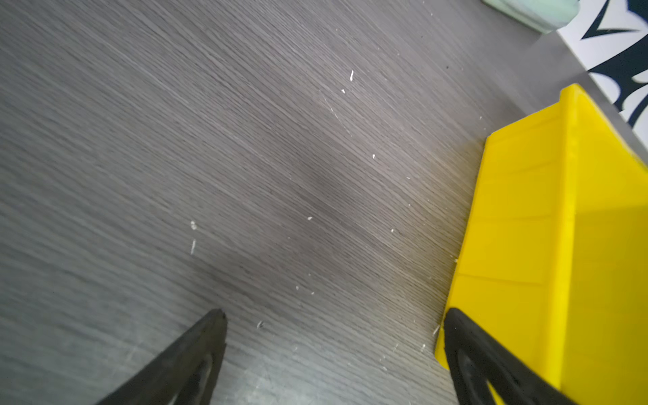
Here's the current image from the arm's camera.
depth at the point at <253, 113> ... 0.151 m.
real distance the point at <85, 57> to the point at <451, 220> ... 0.270 m.
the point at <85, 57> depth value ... 0.121 m.
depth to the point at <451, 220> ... 0.205 m.
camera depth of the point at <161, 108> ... 0.130 m.
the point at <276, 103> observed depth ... 0.159 m.
